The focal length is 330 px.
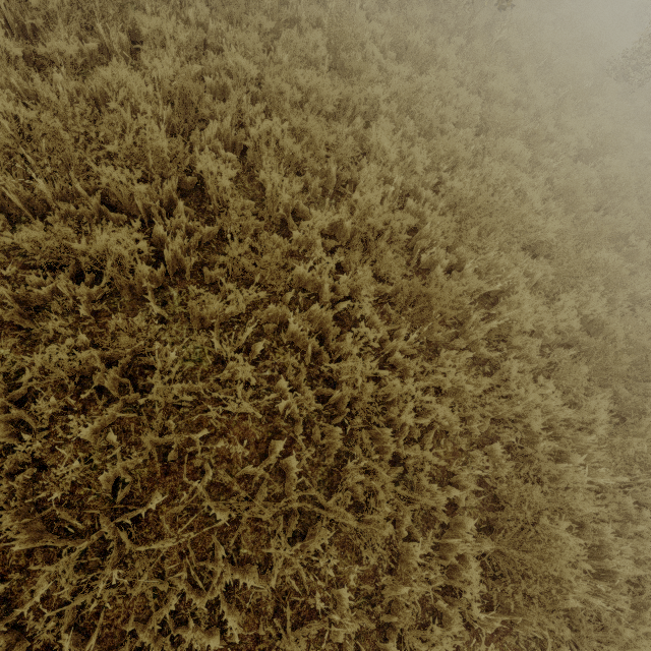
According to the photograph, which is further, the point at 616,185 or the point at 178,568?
the point at 616,185

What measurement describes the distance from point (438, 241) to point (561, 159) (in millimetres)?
4694

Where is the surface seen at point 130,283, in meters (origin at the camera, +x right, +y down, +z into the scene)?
(-1.74, -0.38, 2.91)

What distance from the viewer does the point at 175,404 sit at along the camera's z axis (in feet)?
9.32

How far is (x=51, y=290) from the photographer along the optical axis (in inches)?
108

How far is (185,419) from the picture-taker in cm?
282

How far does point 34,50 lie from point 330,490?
19.8 ft

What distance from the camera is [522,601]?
2795 millimetres

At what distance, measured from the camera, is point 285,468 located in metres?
2.84

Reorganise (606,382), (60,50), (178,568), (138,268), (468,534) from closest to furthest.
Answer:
(178,568)
(138,268)
(468,534)
(60,50)
(606,382)

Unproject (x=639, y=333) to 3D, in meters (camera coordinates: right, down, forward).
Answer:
(4.74, 0.12, 4.92)

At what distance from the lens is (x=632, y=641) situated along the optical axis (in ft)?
9.64

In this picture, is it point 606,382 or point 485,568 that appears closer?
point 485,568

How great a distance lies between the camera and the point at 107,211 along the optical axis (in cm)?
320

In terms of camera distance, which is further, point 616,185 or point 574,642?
point 616,185

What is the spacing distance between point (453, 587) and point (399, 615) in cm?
64

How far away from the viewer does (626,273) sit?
17.1 feet

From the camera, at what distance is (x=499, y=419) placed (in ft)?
12.9

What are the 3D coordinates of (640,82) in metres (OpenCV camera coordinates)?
(10.99, -8.47, 11.36)

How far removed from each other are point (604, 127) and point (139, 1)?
10.3 metres

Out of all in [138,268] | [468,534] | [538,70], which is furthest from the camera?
[538,70]

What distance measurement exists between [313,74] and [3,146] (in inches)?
151

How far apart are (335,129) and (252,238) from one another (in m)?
2.46
